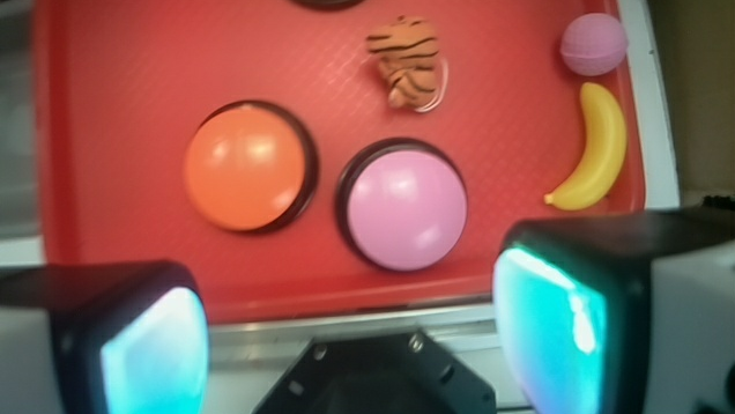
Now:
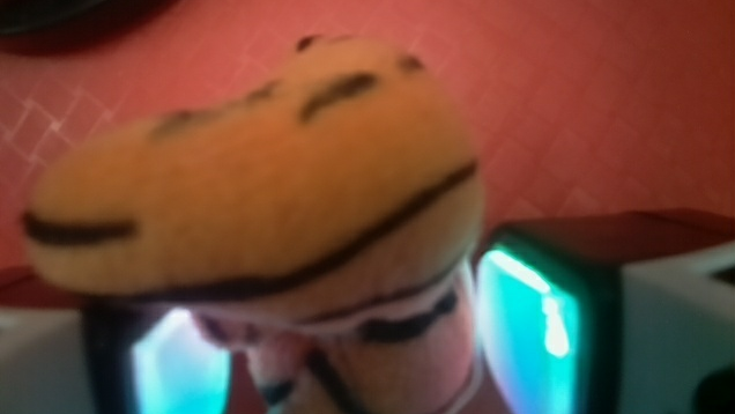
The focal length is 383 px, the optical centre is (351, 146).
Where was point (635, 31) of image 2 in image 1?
[493, 20]
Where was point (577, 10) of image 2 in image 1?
[475, 13]
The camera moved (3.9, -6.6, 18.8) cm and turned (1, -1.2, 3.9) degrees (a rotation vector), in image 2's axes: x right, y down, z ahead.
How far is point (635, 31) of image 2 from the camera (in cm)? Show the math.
Match in image 1: (493, 20)
Lens distortion: too large to triangulate
Depth ≈ 7.7 cm
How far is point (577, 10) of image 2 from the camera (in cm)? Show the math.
Match in image 1: (475, 13)
Lens distortion: too large to triangulate
Depth ≈ 7.7 cm
